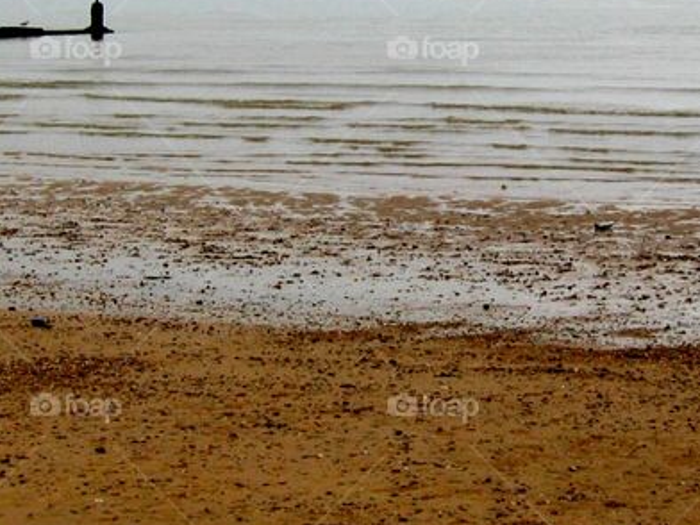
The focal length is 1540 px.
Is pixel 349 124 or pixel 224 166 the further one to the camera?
pixel 349 124

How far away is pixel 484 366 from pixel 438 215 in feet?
31.6

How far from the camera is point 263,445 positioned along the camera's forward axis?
36.2 ft

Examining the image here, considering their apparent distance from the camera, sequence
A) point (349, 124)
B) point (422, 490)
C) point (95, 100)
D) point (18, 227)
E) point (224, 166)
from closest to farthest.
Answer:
1. point (422, 490)
2. point (18, 227)
3. point (224, 166)
4. point (349, 124)
5. point (95, 100)

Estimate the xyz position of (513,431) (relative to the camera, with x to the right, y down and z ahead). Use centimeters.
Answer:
(120, 124, 1141)

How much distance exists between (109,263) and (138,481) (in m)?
9.24

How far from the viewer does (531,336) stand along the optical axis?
1500 centimetres

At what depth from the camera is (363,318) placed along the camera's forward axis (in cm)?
1592

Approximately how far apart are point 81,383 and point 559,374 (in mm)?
4023

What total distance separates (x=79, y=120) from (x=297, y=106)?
20.6 ft

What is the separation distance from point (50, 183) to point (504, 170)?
26.8ft

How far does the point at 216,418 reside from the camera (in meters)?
11.8

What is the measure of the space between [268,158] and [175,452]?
20.1 metres

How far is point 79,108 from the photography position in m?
42.1

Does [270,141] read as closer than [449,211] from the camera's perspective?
No

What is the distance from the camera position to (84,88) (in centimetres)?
4881

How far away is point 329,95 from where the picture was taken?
45.1 meters

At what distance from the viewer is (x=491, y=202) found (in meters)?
24.3

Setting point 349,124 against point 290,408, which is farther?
point 349,124

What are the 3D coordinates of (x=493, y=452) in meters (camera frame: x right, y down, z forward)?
(1.00, 1.32, 10.85)

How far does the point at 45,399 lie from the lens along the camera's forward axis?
483 inches

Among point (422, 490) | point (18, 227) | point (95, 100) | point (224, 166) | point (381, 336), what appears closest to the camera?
point (422, 490)

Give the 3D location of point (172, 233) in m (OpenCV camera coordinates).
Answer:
(-2.47, -0.42, 21.55)
